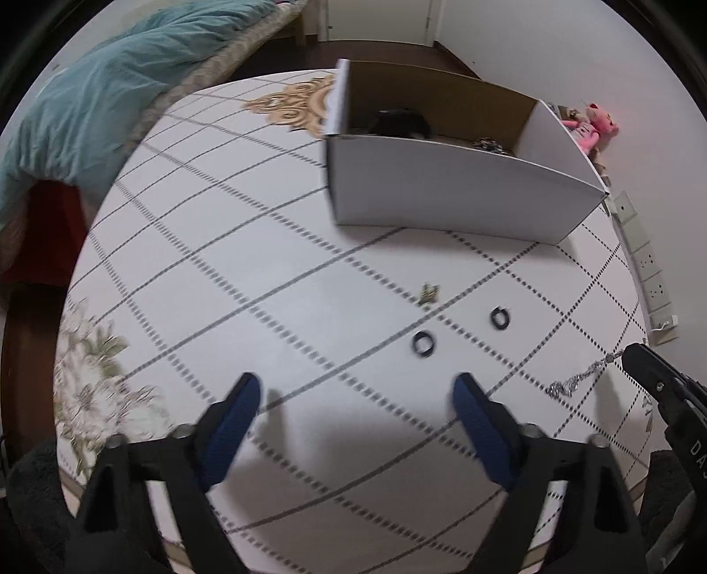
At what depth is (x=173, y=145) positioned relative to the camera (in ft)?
0.69

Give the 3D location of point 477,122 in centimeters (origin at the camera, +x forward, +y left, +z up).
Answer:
(18.8, -10.9, 16.0)

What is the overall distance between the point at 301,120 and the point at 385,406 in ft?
0.83

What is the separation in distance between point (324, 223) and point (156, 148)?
244 mm

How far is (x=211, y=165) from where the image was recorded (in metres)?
0.19

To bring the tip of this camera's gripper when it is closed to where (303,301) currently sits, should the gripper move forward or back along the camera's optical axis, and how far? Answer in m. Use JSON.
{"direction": "forward", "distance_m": 0.019}

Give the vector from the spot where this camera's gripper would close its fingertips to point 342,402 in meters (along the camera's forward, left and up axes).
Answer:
(0.000, 0.006, -0.017)

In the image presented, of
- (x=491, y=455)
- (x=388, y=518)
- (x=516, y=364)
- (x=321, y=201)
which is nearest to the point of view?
(x=491, y=455)

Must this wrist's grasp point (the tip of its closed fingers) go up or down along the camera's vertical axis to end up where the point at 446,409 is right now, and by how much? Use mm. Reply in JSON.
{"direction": "down", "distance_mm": 23}

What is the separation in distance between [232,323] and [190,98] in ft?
1.21

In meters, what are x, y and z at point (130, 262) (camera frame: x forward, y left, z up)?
(0.156, 0.176, 0.029)

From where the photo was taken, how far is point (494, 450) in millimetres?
69

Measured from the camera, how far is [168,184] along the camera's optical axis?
7.29 inches

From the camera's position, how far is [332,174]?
0.414 ft

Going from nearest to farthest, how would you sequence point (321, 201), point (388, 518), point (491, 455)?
point (491, 455)
point (388, 518)
point (321, 201)

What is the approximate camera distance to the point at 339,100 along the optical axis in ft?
0.38

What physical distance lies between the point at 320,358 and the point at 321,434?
4.0 centimetres

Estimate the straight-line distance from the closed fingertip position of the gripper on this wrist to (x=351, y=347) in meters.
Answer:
0.01

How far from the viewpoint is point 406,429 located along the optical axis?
126mm

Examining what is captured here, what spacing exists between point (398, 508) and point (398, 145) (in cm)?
17.8

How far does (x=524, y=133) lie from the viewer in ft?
0.60

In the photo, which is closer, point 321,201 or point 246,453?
point 246,453

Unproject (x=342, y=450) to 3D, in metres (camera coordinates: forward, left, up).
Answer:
(0.121, 0.007, -0.076)

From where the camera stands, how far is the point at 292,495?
0.11m

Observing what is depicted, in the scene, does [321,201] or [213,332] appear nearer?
[213,332]

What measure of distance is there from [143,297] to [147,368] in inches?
1.98

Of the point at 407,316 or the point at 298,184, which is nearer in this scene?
the point at 407,316
